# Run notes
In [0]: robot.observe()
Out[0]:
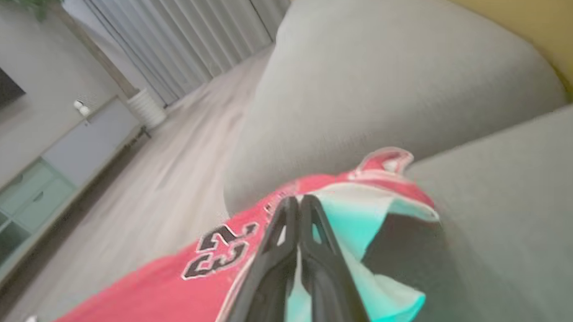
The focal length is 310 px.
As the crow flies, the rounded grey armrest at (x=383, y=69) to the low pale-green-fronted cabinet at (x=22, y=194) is 2.29 m.
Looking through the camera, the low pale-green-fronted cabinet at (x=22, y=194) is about 1.89 m away.
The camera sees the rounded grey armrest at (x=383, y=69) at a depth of 0.53 m.
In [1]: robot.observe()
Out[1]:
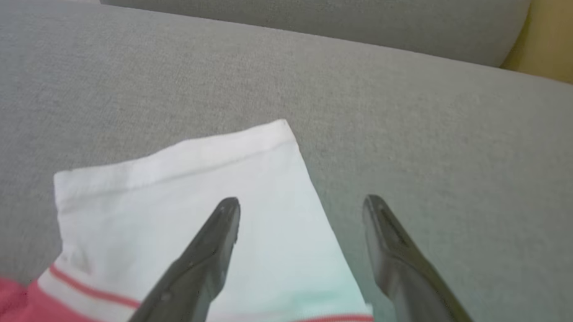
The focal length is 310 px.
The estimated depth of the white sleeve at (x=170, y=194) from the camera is 0.17 m.
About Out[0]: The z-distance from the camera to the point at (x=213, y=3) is 3.39 m.
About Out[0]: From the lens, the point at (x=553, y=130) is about 0.24 m away.
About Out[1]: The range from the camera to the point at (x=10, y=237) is 0.16 m.
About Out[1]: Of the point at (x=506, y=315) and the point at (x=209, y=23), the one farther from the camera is the point at (x=209, y=23).
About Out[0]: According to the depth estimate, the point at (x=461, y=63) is 0.44 m from the camera.
